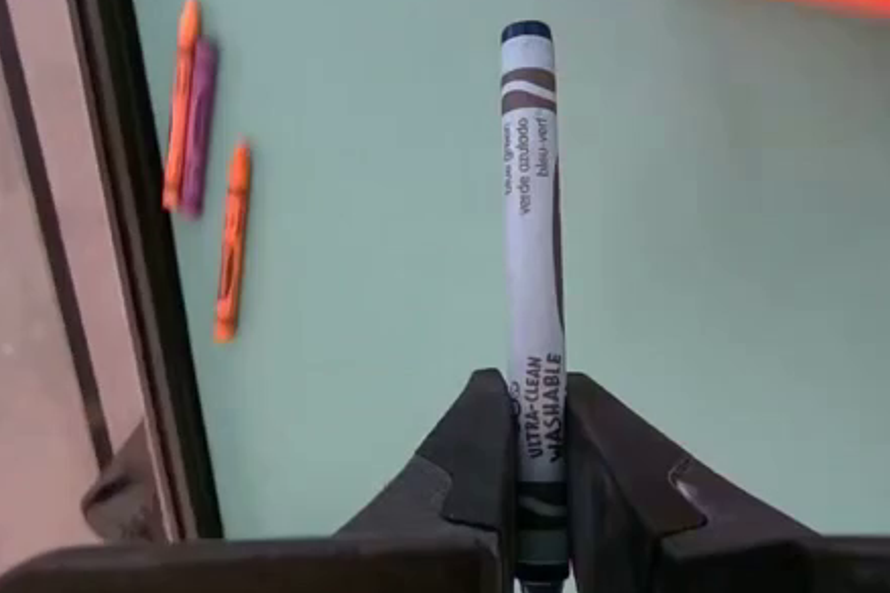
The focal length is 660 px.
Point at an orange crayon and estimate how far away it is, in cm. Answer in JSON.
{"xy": [240, 163], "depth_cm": 27.7}
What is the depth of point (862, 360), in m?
0.205
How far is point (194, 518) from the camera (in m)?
0.319
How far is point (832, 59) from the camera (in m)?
0.193
